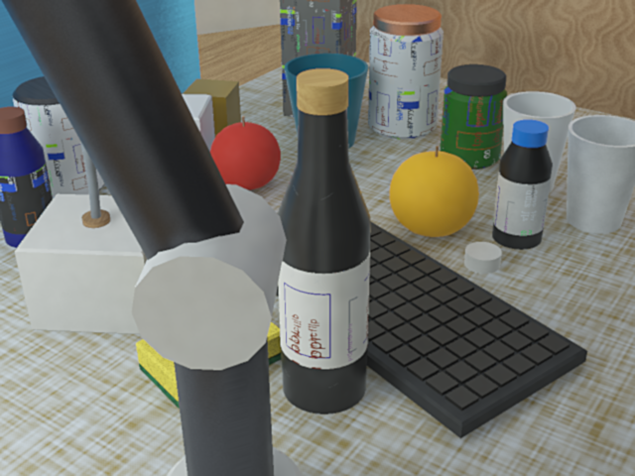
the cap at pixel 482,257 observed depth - 73.5 cm
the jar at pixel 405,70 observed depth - 93.3 cm
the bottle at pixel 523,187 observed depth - 74.0 cm
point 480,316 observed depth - 65.5 cm
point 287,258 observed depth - 53.6 cm
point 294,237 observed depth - 52.3 cm
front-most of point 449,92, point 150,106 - point 150,106
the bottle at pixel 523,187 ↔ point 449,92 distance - 18.5 cm
